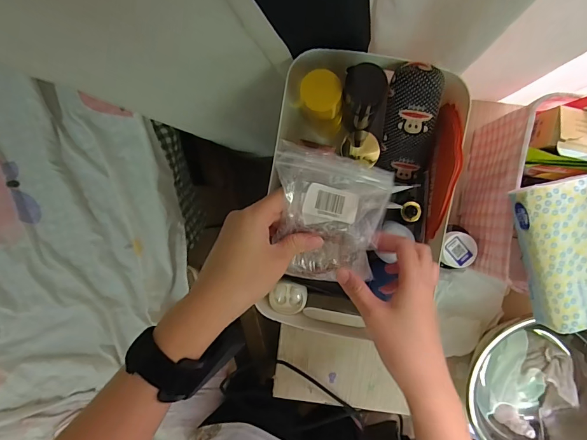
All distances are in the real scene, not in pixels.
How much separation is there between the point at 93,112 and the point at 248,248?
21.12 inches

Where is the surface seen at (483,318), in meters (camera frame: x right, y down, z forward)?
(0.256, 0.132, 0.470)

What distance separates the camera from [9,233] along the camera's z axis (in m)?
0.719

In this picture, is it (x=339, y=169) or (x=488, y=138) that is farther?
(x=488, y=138)

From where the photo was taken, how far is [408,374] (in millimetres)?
280

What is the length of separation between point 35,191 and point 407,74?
2.241 ft

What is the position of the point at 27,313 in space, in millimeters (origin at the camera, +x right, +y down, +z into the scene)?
(-488, 174, 730)

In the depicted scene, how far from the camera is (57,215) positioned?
710 mm

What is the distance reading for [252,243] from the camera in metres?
0.307

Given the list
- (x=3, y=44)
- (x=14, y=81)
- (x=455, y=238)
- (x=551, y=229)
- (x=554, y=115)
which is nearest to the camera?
(x=551, y=229)

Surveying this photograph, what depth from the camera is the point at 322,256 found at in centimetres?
35.5

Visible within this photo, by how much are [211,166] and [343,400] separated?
685 mm

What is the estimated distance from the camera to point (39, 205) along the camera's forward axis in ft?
2.342

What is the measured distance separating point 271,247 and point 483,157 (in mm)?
305

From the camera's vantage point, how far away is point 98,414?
0.275 metres

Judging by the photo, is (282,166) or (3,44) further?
(3,44)

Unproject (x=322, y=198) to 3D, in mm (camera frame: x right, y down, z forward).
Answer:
(27, -20, 337)

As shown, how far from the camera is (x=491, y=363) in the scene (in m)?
0.464

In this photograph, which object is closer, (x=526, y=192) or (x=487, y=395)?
(x=526, y=192)

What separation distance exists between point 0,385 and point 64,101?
53.4 centimetres

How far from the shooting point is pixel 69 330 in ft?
2.326

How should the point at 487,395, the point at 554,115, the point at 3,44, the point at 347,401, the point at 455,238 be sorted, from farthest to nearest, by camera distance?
1. the point at 3,44
2. the point at 347,401
3. the point at 487,395
4. the point at 455,238
5. the point at 554,115

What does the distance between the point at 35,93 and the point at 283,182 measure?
59.8cm
